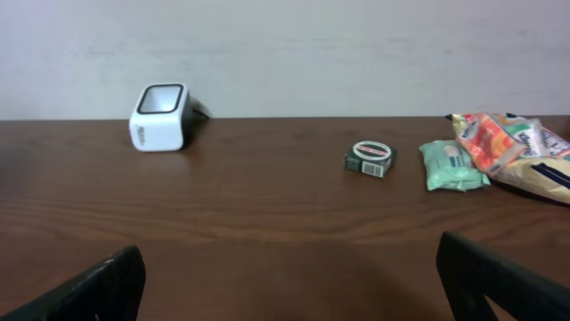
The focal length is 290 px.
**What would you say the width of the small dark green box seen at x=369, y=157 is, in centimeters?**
6.6

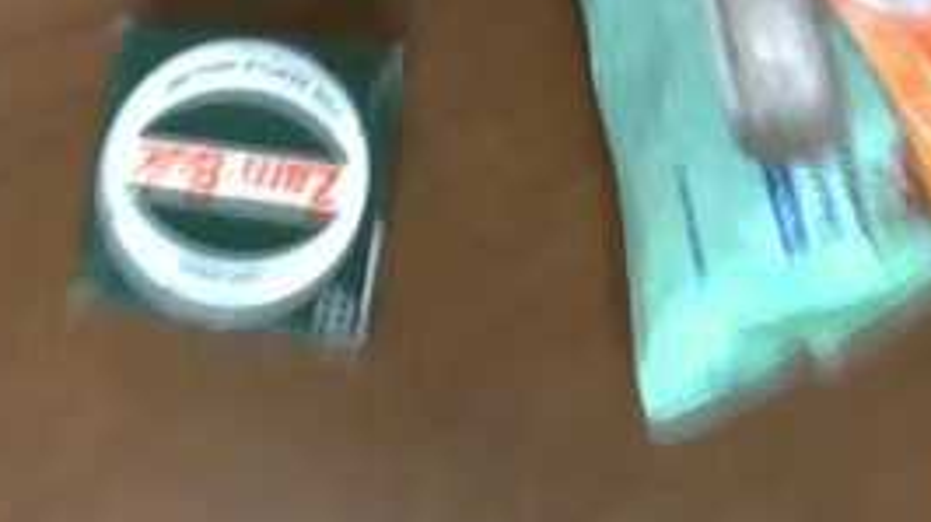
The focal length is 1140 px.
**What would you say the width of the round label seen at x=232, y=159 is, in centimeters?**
5.8

